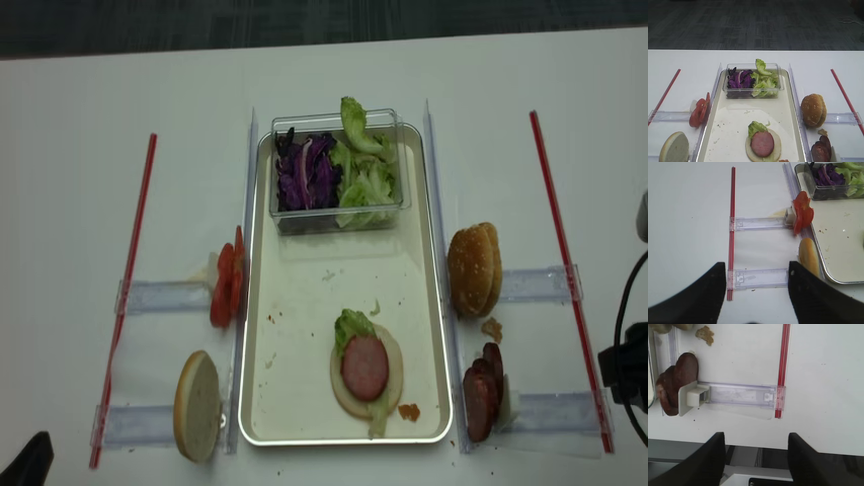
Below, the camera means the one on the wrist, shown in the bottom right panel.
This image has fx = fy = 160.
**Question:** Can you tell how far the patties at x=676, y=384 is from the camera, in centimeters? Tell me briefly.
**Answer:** The camera sees the patties at x=676, y=384 at a depth of 20.3 centimeters.

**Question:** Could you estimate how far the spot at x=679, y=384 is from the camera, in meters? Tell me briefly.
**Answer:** The estimated depth of the spot at x=679, y=384 from the camera is 0.203 meters.

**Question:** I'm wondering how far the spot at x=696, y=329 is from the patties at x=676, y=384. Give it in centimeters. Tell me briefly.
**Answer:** The Euclidean distance from the patties at x=676, y=384 to the spot at x=696, y=329 measures 8.8 centimeters.

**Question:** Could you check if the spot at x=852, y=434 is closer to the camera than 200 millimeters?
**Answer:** No

